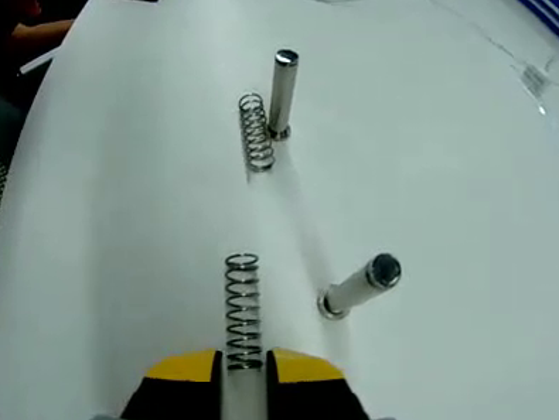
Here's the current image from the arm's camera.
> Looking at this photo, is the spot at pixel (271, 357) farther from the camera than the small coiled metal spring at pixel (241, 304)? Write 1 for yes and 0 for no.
0
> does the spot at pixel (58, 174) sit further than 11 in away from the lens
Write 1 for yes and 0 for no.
0
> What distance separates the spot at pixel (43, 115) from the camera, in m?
Approximately 0.174 m
